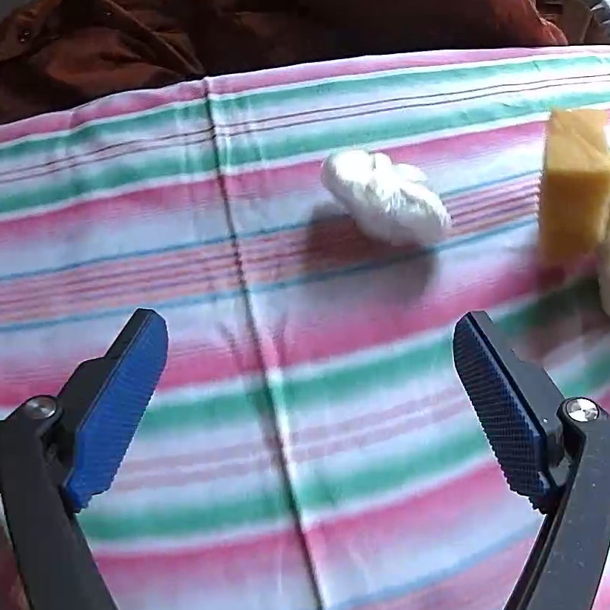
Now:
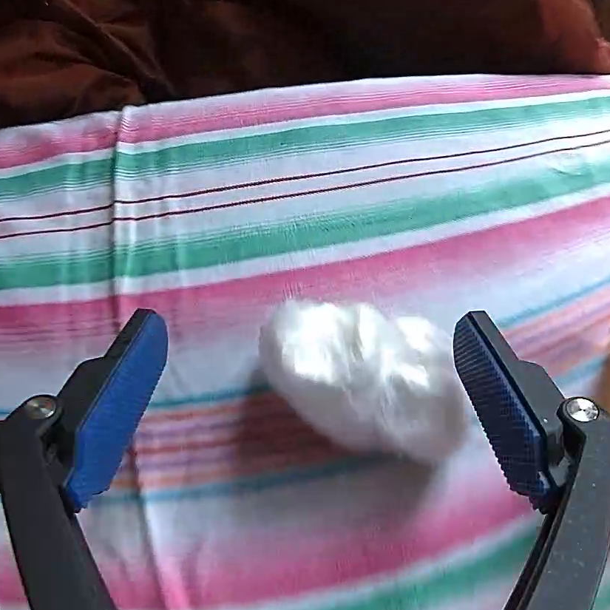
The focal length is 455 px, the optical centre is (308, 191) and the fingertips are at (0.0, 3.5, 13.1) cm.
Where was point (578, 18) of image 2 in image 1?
[524, 10]
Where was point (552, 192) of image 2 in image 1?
[502, 117]
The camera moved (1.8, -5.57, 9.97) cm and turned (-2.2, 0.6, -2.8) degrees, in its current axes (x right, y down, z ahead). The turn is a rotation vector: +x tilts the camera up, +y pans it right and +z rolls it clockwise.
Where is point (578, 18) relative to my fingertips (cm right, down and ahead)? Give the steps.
Same point in image 1: (524, 10)
Lens distortion: too large to triangulate
Depth: about 24.5 cm
Right of the camera: about 17.8 cm
Down from the camera: about -11.4 cm
From the fingertips = (right, down, depth) - fingertips = (17.8, -11.4, 24.5) - (0.0, 3.5, 13.1) = (17.8, -14.9, 11.4) cm
Between the fingers? no
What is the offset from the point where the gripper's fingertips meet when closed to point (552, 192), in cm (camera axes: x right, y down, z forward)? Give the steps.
Same point in image 1: (502, 117)
Lens distortion: too large to triangulate
Depth: about 19.0 cm
Right of the camera: about 11.4 cm
Down from the camera: about 0.0 cm
From the fingertips = (right, down, depth) - fingertips = (11.4, 0.0, 19.0) - (0.0, 3.5, 13.1) = (11.4, -3.5, 5.9) cm
Between the fingers? no
